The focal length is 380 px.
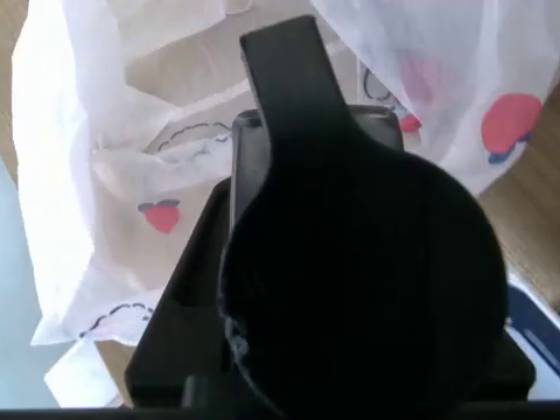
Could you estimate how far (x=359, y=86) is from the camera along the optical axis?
0.798 feet

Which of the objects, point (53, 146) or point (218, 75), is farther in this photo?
point (218, 75)

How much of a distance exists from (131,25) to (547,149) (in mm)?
259

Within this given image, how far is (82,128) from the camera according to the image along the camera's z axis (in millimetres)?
180

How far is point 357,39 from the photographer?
24.0 cm

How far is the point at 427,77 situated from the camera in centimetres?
22.3

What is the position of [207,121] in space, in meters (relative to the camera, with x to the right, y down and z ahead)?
(-0.052, -0.063, 0.269)

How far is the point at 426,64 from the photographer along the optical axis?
0.221 metres

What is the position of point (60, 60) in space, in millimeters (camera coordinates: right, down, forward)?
(-92, -63, 156)

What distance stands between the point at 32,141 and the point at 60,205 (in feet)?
0.115

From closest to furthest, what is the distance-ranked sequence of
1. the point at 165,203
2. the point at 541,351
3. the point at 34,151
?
1. the point at 541,351
2. the point at 34,151
3. the point at 165,203

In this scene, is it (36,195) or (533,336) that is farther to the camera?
(36,195)

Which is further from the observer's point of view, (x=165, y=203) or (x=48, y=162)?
(x=165, y=203)

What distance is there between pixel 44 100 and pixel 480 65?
18.8cm

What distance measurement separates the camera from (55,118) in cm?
16.9

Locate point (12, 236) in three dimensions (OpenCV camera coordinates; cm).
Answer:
(-89.6, 8.8, 123.8)

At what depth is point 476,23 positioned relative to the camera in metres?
0.173

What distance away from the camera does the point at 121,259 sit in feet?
0.838

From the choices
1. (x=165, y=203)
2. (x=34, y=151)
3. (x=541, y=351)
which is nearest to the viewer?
(x=541, y=351)

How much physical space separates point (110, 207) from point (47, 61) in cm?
13.1

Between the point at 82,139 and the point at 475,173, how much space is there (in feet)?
0.609

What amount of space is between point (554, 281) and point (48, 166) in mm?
264

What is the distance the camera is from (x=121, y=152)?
27.3cm
